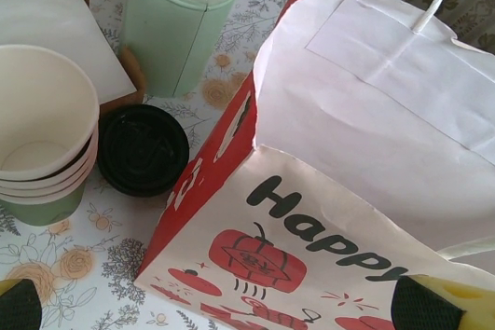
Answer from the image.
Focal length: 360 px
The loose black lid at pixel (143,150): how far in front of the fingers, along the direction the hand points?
~0.267 meters

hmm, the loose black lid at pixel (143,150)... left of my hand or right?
left

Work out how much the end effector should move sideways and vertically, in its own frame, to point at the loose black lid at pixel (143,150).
0.069 meters left, then 0.079 meters down

